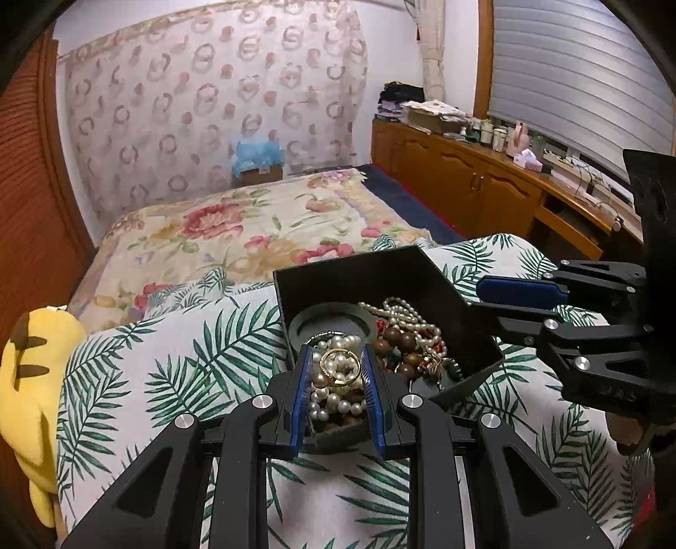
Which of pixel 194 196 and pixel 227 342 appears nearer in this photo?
pixel 227 342

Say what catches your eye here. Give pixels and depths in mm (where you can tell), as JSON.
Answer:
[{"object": "yellow plush toy", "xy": [30, 380]}, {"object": "white pearls", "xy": [334, 401], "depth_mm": 142}, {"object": "gold ring", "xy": [340, 366]}, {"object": "black box", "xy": [444, 292], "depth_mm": 195}]

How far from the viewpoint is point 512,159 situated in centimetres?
110.8

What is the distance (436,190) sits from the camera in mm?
1541

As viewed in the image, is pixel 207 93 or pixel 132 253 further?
pixel 207 93

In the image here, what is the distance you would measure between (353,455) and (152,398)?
16.8 centimetres

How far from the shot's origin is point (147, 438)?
137 mm

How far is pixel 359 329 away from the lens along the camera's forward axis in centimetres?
22.2

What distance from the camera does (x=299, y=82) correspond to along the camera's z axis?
144.3 centimetres

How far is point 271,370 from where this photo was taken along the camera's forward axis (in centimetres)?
19.4

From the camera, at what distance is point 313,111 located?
1631 mm

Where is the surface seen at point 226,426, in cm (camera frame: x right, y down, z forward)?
(-3.4, 4.2, 6.5)

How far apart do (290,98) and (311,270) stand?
1.93 m

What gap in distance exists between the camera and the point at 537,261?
1.026ft

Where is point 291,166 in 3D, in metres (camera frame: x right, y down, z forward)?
(-0.361, -0.951, 1.857)

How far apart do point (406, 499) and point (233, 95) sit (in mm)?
2059

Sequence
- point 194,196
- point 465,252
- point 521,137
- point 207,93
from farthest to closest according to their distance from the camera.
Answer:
1. point 194,196
2. point 207,93
3. point 521,137
4. point 465,252

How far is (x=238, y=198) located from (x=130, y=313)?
2.381ft
